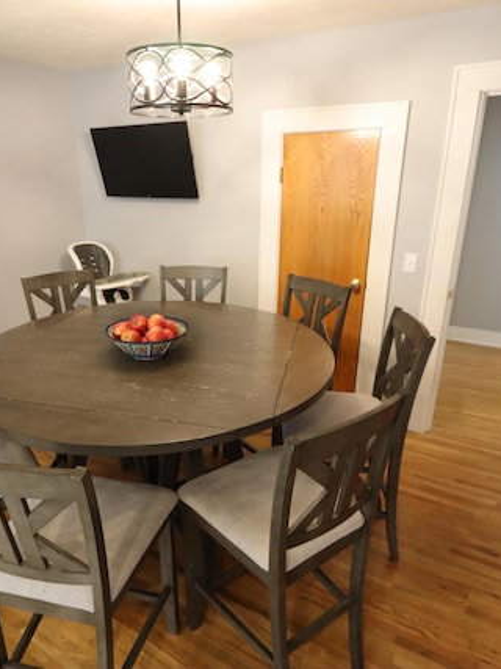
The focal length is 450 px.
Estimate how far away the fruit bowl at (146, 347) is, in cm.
175.2
